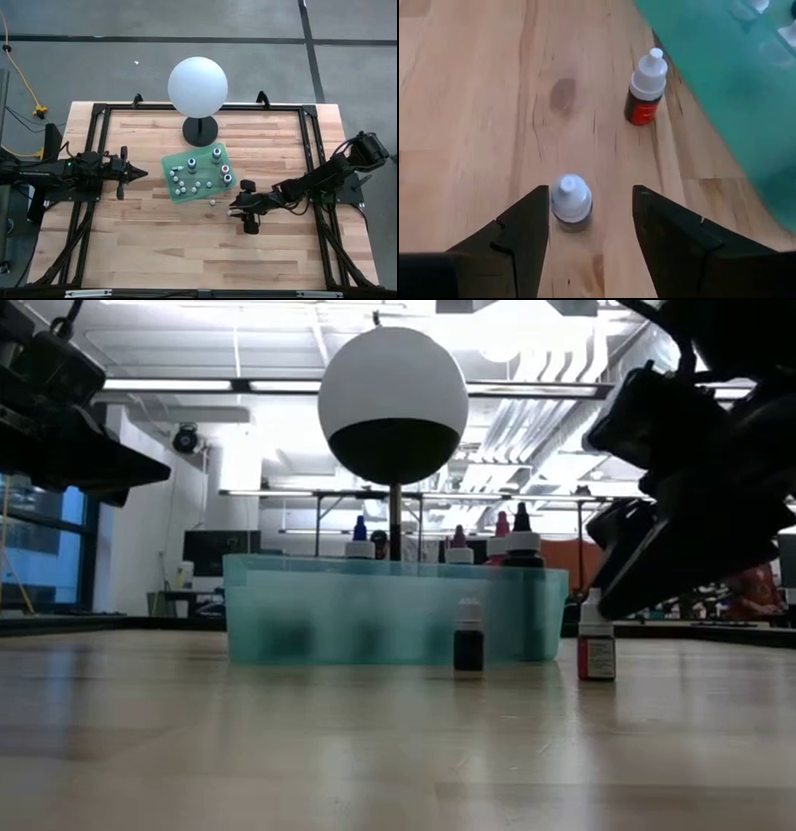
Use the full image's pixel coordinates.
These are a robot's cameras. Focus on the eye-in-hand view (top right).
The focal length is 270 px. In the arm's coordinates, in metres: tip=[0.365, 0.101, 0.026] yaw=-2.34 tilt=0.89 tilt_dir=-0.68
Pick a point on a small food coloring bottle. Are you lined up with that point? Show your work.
Small food coloring bottle: at (570, 202)
Where the gripper would land, going straight down: (596, 220)
Error right in the image ≈ -0.009 m
Error up in the image ≈ -0.003 m
Image right, in the arm's axes = (cos(yaw), sin(yaw)) = (cos(-2.34), sin(-2.34)) = (-0.696, -0.718)
Image up, in the arm's axes = (-sin(yaw), cos(yaw)) = (0.718, -0.696)
Move = error right * image right + error up * image up = -0.009 * (-0.696, -0.718) + (-0.003) * (0.718, -0.696) = (0.004, 0.009) m
Target = tip + move = (0.365, 0.101) + (0.004, 0.009) = (0.369, 0.110) m
Distance to move = sqrt(0.004^2 + 0.009^2) = 0.010 m
Lined up (within 0.02 m)? 0.010 < 0.02, so yes
